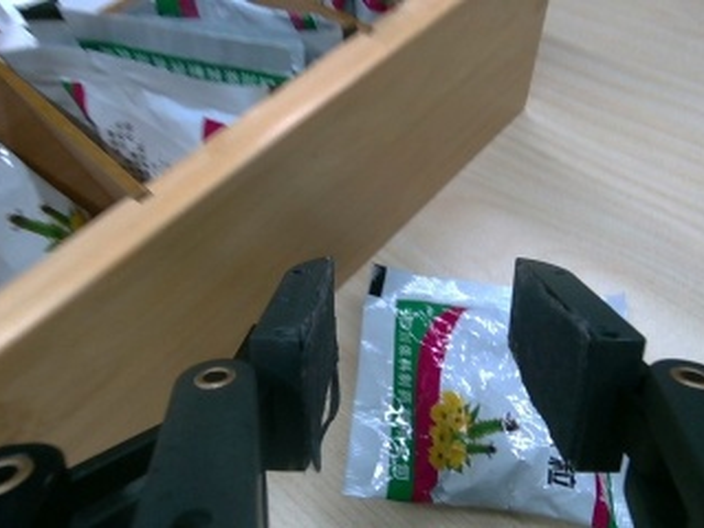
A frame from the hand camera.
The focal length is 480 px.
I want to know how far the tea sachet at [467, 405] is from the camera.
5.5 inches
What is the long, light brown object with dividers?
A wooden compartment box
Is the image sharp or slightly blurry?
Slightly blurry
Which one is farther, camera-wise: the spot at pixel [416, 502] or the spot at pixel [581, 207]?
the spot at pixel [581, 207]
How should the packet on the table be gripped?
Gently, without tearing it
